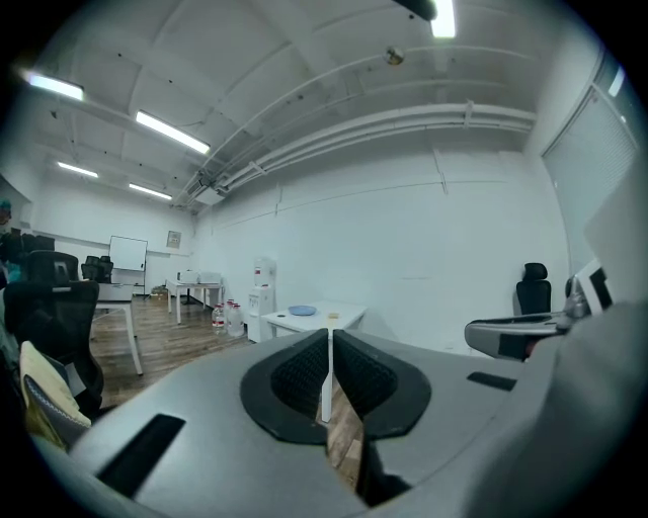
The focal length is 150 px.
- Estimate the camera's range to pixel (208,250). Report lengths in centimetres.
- Pixel (208,250) lies at roughly 371.2 centimetres from the camera.
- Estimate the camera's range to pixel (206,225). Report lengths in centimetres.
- Pixel (206,225) lies at roughly 402.8 centimetres from the camera.
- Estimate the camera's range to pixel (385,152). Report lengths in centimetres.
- Pixel (385,152) lies at roughly 172.6 centimetres from the camera.
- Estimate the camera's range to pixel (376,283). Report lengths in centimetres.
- Pixel (376,283) lies at roughly 161.2 centimetres from the camera.
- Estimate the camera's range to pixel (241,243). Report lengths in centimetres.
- Pixel (241,243) lies at roughly 288.1 centimetres from the camera.
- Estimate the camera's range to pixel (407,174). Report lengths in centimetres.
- Pixel (407,174) lies at roughly 157.0 centimetres from the camera.
